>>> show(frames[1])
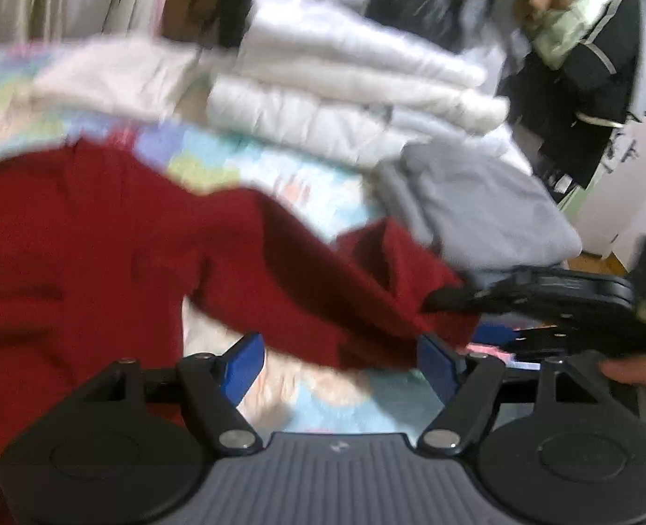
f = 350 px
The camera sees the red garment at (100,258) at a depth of 207 mm.
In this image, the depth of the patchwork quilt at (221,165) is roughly 365 mm.
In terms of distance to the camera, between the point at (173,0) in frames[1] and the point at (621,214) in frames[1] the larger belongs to the point at (621,214) in frames[1].
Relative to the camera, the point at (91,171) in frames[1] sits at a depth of 259 mm.
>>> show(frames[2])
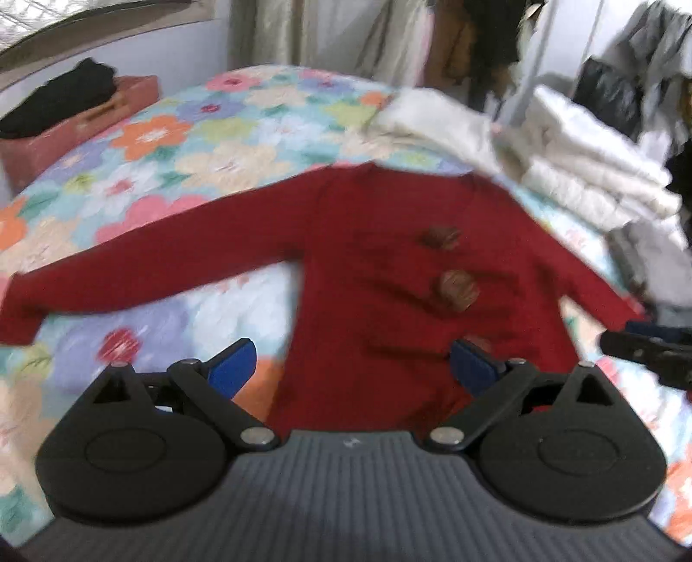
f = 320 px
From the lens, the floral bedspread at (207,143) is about 491 mm away.
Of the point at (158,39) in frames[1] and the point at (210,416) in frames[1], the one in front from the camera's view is the point at (210,416) in frames[1].
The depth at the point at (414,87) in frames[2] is 1056 mm.
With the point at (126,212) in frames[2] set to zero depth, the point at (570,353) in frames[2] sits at -47 mm.
